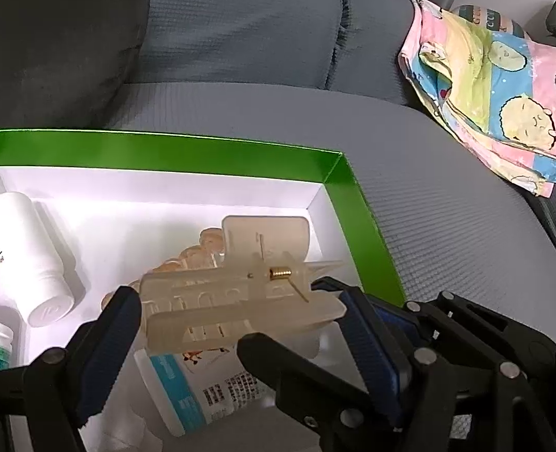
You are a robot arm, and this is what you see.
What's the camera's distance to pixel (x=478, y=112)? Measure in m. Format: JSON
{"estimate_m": 0.628}
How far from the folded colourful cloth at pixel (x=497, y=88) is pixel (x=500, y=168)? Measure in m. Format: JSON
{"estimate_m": 0.208}
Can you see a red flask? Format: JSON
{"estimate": false}
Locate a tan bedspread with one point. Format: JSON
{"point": null}
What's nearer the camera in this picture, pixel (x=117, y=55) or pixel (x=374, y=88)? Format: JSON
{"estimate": "pixel (x=117, y=55)"}
